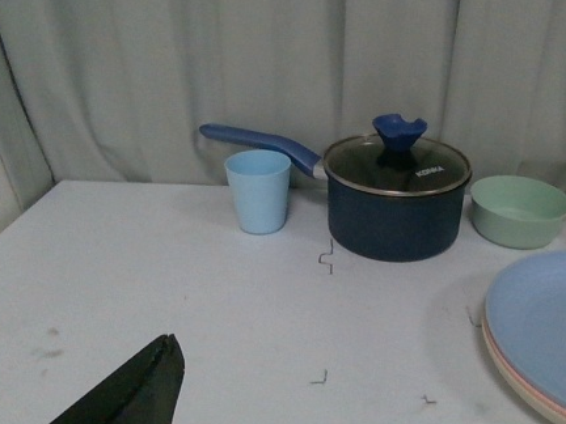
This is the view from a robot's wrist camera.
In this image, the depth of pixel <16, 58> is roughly 677 millimeters.
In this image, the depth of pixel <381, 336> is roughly 471 millimeters.
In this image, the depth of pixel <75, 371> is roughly 457 millimeters.
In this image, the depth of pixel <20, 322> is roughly 519 millimeters.
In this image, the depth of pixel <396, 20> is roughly 588 millimeters.
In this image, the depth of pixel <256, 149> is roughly 676 millimeters.
